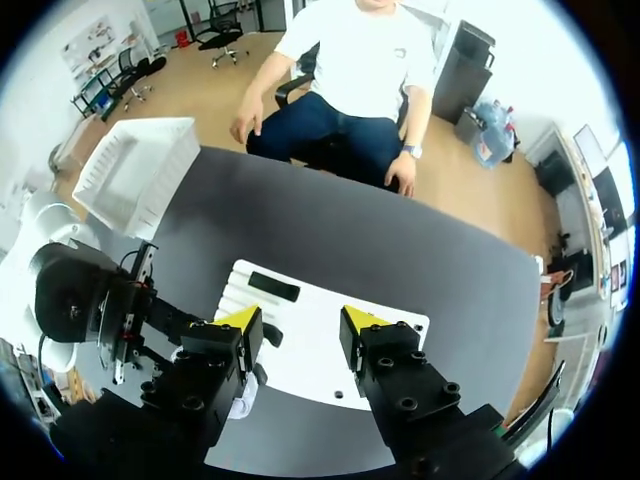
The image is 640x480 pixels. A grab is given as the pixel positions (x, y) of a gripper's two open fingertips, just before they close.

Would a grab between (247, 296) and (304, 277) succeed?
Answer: No

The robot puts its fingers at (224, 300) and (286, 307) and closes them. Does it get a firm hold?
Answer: No

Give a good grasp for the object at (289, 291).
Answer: [[270, 302], [280, 273]]

